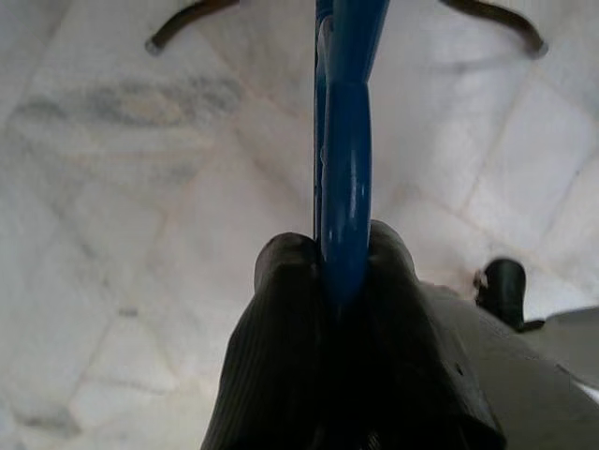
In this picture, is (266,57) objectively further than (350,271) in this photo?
Yes

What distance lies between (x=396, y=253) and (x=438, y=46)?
25.56 inches

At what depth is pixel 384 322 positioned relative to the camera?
0.060m

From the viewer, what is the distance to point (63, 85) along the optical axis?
636mm

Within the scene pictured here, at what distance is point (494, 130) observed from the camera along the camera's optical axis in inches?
24.46

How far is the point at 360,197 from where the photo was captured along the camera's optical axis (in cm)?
6.8

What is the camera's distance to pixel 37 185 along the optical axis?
2.117 ft

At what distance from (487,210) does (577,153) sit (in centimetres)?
17.5

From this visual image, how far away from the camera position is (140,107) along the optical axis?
63.2cm

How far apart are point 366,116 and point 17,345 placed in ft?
2.677

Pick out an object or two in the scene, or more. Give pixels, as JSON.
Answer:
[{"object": "blue hanger", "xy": [346, 142]}]

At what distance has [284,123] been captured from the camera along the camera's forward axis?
2.059ft

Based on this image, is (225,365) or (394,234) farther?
(394,234)

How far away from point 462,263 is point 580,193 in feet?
0.740

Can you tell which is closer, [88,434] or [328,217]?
[328,217]

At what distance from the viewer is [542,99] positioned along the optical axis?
0.618 meters

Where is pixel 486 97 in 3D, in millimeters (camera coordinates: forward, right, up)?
(619, 301, 207)

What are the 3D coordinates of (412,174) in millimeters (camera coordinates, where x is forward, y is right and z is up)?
(626, 181, 81)
